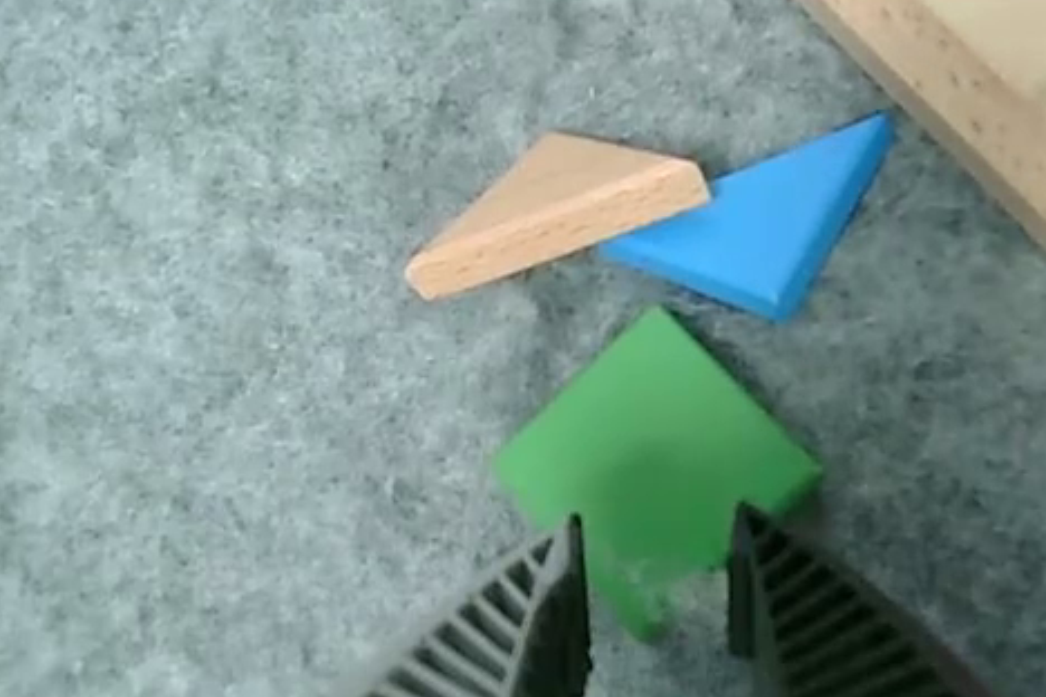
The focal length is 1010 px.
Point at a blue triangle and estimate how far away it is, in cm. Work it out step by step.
Position in the image: (749, 249)
Edges: (737, 172), (806, 293)
Apparent size = sqrt((806 - 737)**2 + (293 - 172)**2) = 139 px
True size ~ 1.9 cm
Depth = focal length * true size / apparent size = 1010 * 1.9 / 139 = 13.8 cm
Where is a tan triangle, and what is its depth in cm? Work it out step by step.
Position in the image: (577, 193)
Edges: (429, 241), (664, 155)
Apparent size = sqrt((664 - 429)**2 + (241 - 155)**2) = 250 px
True size ~ 3.6 cm
Depth = focal length * true size / apparent size = 1010 * 3.6 / 250 = 14.5 cm
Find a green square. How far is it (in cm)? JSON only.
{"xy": [651, 445], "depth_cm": 13.6}
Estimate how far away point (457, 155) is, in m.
0.157
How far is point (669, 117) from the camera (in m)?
0.151
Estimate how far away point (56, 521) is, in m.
0.162
